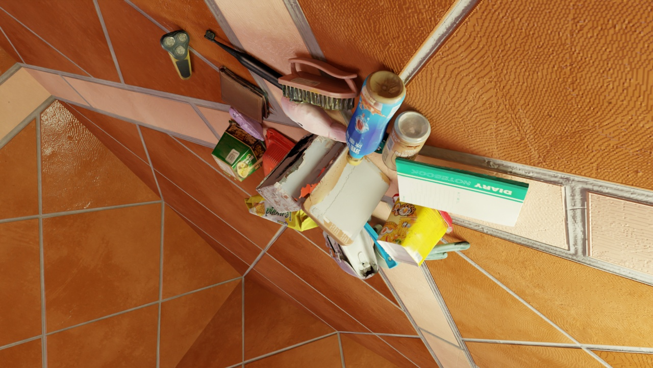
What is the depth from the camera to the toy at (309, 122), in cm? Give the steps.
Opposite edges: (281, 107), (346, 128)
Physical size across the line of sight ≈ 12.9 cm
Size in the image = √((346 − 281)² + (128 − 107)²) = 68 px
Focal length ≈ 470 px
Depth = focal length × physical size / size in the image = 470 × 12.9 / 68 = 89.2 cm
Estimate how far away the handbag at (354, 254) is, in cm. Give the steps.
Opposite edges: (322, 233), (377, 272)
Physical size across the line of sight ≈ 17.5 cm
Size in the image = √((377 − 322)² + (272 − 233)²) = 67 px
Depth = focal length × physical size / size in the image = 470 × 17.5 / 67 = 122.8 cm
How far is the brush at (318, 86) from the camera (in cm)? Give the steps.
Opposite edges: (278, 78), (355, 98)
Physical size across the line of sight ≈ 13.4 cm
Size in the image = √((355 − 278)² + (98 − 78)²) = 80 px
Depth = focal length × physical size / size in the image = 470 × 13.4 / 80 = 78.7 cm
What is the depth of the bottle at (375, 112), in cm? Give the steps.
Opposite edges: (396, 74), (349, 161)
Physical size across the line of sight ≈ 16.4 cm
Size in the image = √((396 − 349)² + (161 − 74)²) = 99 px
Depth = focal length × physical size / size in the image = 470 × 16.4 / 99 = 77.9 cm
